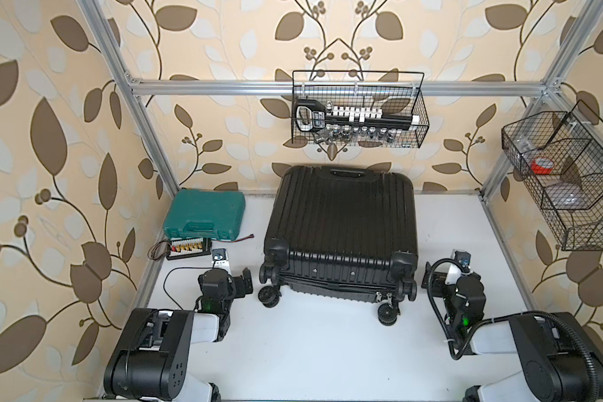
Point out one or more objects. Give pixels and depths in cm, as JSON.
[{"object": "small box of brass bits", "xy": [179, 248], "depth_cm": 105.7}, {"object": "green plastic tool case", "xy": [190, 214], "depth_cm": 113.4}]
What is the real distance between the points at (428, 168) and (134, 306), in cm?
109.1
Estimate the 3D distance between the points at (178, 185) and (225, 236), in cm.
35.0
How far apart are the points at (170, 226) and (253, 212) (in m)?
0.29
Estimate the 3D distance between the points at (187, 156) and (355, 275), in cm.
73.9
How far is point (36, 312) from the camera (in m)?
0.66
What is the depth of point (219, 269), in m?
0.78
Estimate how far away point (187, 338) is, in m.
0.50
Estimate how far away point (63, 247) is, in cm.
72.9
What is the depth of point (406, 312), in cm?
92.3
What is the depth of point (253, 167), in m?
1.19
